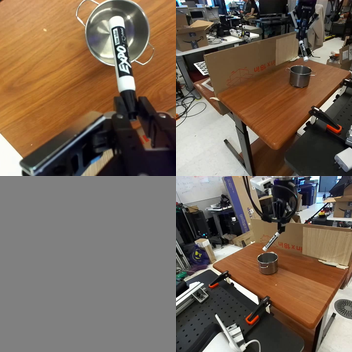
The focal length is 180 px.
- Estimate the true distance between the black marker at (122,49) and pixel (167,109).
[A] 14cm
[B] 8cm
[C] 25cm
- C
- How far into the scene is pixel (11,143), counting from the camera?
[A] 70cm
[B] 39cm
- B
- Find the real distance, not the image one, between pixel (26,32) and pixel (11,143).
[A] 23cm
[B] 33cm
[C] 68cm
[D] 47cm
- A
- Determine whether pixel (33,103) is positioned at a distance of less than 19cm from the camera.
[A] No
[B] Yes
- A
